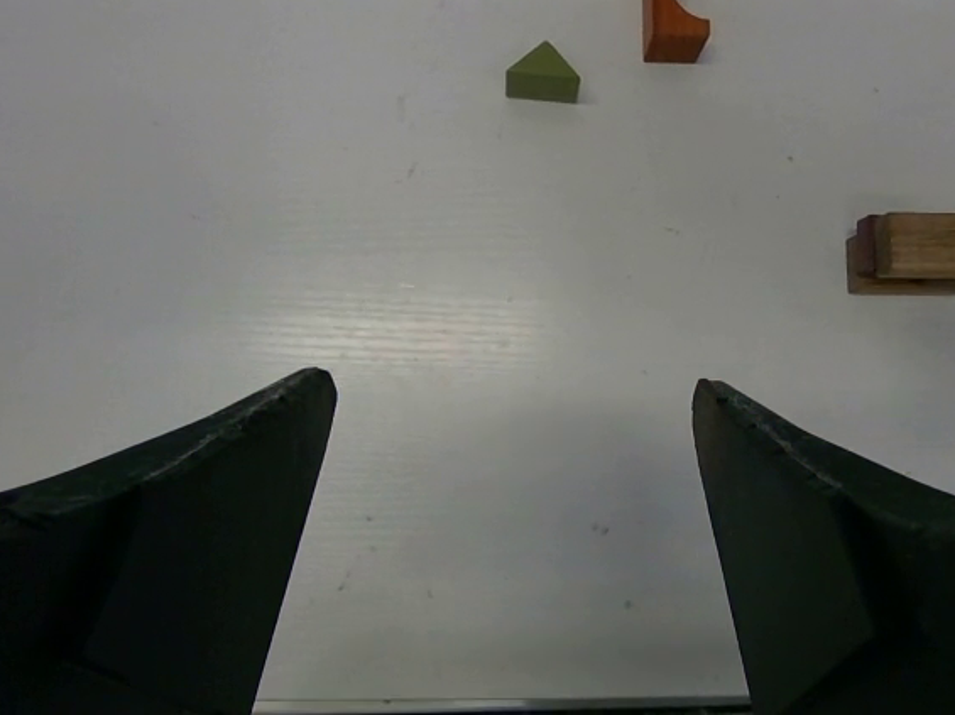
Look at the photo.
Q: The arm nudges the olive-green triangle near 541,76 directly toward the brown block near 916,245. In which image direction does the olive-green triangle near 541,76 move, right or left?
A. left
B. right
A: B
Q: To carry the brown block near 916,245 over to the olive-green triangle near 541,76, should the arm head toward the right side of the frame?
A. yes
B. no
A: B
